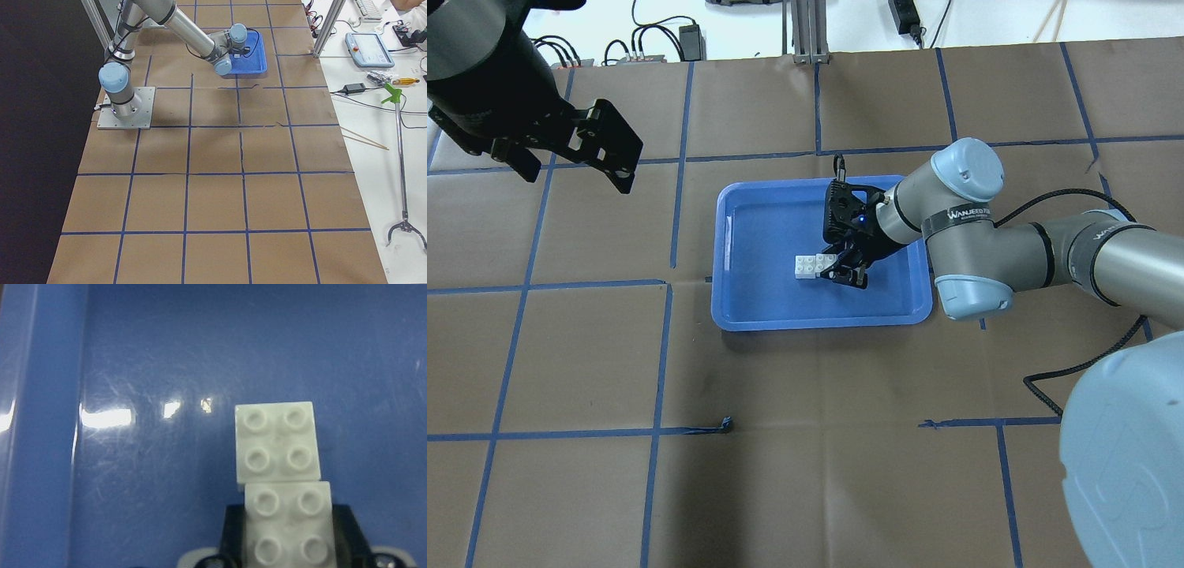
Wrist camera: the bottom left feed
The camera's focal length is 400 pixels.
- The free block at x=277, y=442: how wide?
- About 3.2 centimeters, judging by the image.
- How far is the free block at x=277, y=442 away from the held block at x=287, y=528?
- roughly 3.2 centimeters
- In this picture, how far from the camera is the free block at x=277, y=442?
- The depth is 15.8 centimeters.
